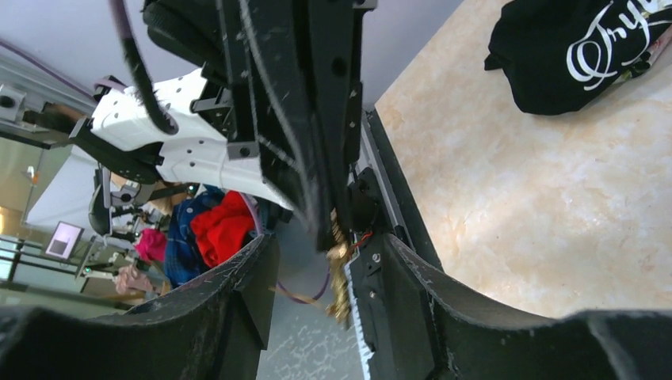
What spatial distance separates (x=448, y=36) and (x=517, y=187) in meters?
0.333

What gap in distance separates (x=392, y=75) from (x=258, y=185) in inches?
17.02

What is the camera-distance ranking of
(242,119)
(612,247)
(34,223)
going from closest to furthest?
1. (242,119)
2. (612,247)
3. (34,223)

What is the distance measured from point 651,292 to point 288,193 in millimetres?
290

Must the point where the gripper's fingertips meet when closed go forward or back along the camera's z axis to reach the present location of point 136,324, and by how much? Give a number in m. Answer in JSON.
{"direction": "back", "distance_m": 0.103}

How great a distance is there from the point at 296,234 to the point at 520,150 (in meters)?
0.495

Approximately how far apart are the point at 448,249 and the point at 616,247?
0.173m

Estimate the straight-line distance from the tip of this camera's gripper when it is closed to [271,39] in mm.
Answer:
91

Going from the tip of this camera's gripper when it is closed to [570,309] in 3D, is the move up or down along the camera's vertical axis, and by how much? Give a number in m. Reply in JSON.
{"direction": "down", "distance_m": 0.083}

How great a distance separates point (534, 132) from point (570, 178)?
76mm

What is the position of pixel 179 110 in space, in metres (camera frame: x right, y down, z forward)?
(-0.149, -0.078, 0.324)

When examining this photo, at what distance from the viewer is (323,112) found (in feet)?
0.496

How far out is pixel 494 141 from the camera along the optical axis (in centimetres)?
43.3

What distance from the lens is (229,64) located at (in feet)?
0.557

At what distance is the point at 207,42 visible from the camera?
23.2 cm

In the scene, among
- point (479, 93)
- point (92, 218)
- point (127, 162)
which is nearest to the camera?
point (127, 162)

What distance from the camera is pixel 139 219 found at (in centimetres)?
298.7

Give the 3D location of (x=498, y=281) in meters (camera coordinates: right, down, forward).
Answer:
(0.172, 0.095, 0.362)

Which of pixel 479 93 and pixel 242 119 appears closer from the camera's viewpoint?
pixel 242 119

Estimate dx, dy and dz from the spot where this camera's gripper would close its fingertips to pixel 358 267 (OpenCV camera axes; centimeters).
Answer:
(3.9, 10.0, 39.7)

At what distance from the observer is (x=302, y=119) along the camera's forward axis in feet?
0.487

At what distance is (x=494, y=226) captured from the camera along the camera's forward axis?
39.0cm

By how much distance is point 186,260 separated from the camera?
786 millimetres

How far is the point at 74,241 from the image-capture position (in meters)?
3.116

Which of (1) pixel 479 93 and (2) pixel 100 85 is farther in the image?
(1) pixel 479 93

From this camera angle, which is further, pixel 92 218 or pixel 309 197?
pixel 92 218

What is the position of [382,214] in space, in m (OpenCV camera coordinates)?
(0.073, 0.034, 0.544)
